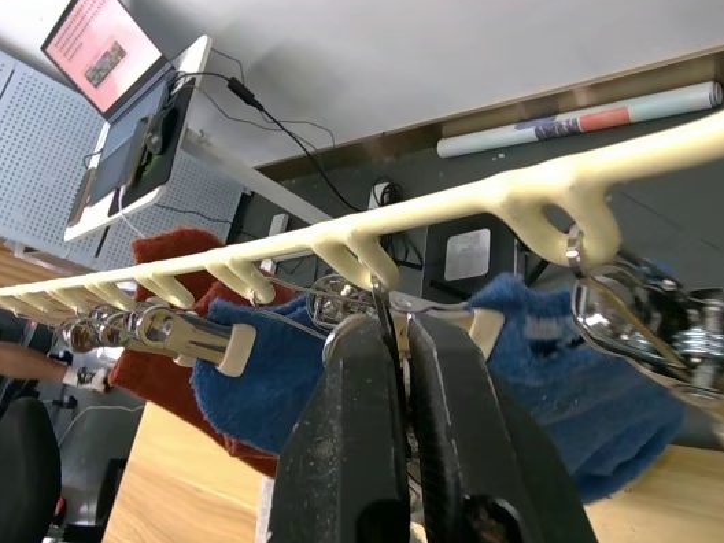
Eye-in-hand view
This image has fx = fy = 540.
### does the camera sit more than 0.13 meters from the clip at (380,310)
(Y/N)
N

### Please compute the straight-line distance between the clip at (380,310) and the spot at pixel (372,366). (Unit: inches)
0.7 inches

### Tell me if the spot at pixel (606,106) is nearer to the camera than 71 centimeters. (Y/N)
N

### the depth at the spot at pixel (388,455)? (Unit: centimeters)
6.2 centimeters

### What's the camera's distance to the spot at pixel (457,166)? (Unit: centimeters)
136.6 centimeters

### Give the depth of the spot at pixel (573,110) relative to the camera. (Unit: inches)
45.7 inches

